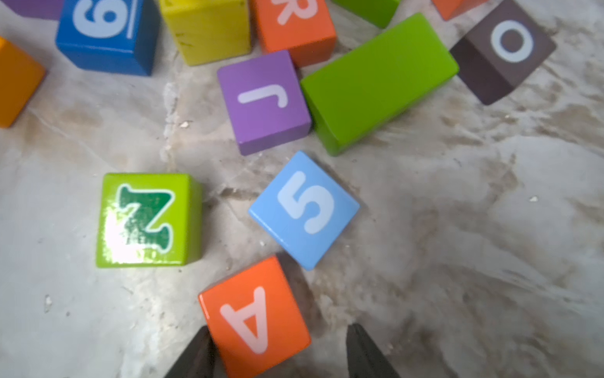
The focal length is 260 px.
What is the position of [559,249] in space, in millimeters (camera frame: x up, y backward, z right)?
(-24, -120, 109)

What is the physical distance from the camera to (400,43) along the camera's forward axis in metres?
0.11

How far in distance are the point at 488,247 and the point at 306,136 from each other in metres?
0.09

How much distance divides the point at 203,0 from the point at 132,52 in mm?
34

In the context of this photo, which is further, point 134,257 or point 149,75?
point 149,75

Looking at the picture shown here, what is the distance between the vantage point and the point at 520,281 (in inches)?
4.56

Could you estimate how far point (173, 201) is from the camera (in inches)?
3.27

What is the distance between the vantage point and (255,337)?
0.08 meters

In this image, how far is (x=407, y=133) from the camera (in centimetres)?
12.0

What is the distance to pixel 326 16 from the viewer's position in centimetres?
10.7

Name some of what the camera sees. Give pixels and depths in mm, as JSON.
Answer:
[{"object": "table", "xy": [479, 241], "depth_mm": 116}, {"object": "block", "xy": [255, 319], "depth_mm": 85}]

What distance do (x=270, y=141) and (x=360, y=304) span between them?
2.74 inches

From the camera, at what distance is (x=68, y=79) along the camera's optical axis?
103mm

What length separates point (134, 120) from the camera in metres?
0.10

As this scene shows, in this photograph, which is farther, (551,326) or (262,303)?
(551,326)

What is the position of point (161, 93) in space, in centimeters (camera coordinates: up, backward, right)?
(3.8, -10.8, -6.0)

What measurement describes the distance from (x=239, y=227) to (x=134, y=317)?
49 mm
